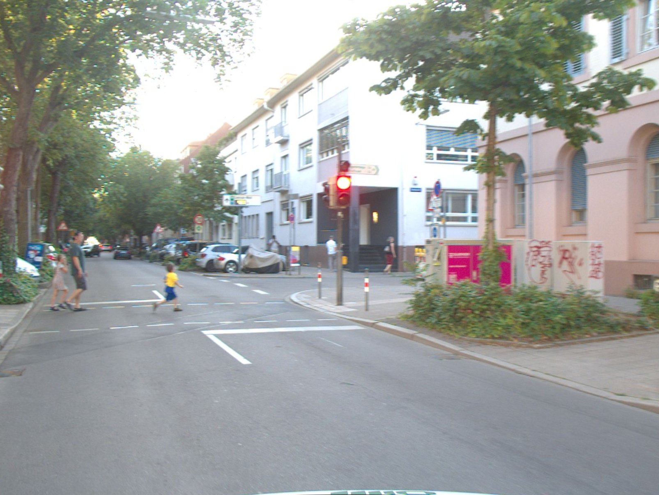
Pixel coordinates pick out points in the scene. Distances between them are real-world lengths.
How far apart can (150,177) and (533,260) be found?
6209cm

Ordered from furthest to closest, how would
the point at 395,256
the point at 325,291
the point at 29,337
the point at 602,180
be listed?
the point at 395,256
the point at 325,291
the point at 602,180
the point at 29,337

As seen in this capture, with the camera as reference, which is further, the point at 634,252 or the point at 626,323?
the point at 634,252

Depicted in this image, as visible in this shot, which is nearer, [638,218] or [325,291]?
[638,218]

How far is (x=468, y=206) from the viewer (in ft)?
115

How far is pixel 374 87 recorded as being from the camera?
12.1 metres

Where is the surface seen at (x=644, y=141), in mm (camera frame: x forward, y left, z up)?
(15752, -7572, 2414)

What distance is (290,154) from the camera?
42.5 m

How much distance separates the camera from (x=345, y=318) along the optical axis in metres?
14.6

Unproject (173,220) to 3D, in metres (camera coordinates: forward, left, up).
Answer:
(49.77, 11.58, 1.93)

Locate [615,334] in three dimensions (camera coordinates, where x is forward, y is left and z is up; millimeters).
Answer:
(10689, -4656, -1351)

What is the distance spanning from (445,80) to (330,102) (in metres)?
26.2

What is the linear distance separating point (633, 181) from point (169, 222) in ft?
130

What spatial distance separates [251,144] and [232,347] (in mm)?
44120

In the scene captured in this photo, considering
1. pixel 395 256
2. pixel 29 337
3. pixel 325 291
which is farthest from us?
pixel 395 256

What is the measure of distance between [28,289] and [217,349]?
33.2 ft

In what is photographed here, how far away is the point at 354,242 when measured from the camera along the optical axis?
107 ft

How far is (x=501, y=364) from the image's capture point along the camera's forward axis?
9.15 m

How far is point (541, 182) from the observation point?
1907 cm

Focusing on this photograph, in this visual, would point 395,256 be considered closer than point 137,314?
No

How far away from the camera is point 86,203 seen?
2175 inches

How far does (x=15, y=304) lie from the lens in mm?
16782

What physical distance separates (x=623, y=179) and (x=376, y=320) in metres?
7.44
